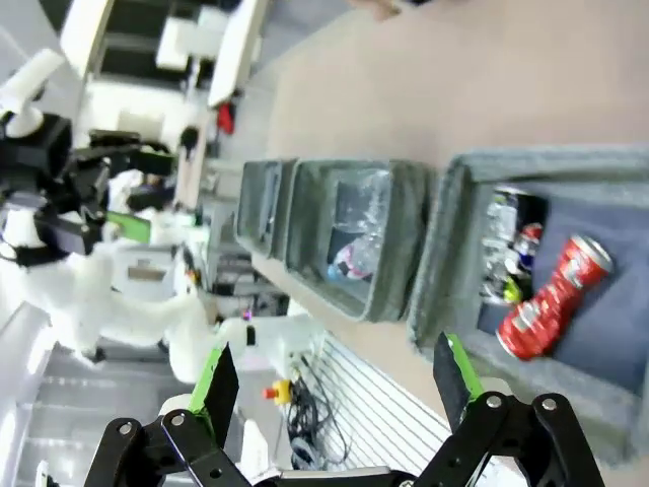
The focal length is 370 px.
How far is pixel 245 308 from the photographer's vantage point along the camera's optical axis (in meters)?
2.765

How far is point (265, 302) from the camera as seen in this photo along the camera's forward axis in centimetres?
274.8

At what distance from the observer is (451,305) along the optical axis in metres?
0.419

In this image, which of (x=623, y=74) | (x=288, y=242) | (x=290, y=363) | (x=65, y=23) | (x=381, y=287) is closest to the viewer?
(x=623, y=74)

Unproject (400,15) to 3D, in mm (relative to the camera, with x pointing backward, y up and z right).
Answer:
(-557, 418, 136)

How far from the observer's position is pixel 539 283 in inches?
12.97

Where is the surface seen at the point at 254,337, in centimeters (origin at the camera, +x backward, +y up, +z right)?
(-96.1, -22.5, -18.3)

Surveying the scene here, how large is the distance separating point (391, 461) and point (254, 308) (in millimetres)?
2132

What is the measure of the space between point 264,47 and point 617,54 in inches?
168.71

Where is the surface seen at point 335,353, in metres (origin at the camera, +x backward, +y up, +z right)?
(-0.936, -0.260, 0.031)

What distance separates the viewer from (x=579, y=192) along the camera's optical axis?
0.288 meters

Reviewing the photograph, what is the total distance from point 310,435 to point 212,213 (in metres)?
1.764

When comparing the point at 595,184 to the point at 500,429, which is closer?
the point at 500,429

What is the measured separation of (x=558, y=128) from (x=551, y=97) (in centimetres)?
3.8

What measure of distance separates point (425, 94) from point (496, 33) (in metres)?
0.147

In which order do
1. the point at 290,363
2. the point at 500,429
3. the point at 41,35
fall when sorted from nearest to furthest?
1. the point at 500,429
2. the point at 290,363
3. the point at 41,35

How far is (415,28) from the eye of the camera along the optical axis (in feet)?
1.718

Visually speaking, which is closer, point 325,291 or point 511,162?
point 511,162

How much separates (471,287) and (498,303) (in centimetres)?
4.4

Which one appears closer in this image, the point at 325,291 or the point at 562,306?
the point at 562,306

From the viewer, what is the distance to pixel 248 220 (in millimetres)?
1016

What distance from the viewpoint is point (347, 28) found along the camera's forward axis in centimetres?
225.8

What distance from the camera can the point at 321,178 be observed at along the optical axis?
2.309ft
